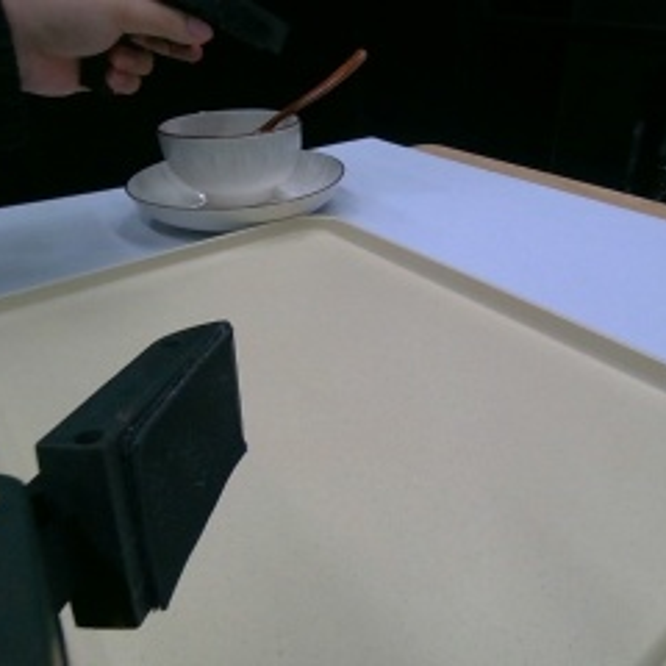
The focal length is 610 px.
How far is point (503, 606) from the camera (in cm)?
20.4
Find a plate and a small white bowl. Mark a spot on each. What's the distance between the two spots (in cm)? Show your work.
Plate: pixel (170, 203), depth ≈ 50.7 cm
Small white bowl: pixel (234, 159), depth ≈ 49.8 cm
Difference in the image plane ≈ 6.6 cm
Depth difference = 50.7 − 49.8 = 0.9 cm
Straight-line distance = √(difference in the image plane² + depth difference²) = √(6.6² + 0.9²) = 6.7 cm
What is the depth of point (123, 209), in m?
0.54
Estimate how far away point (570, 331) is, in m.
0.34
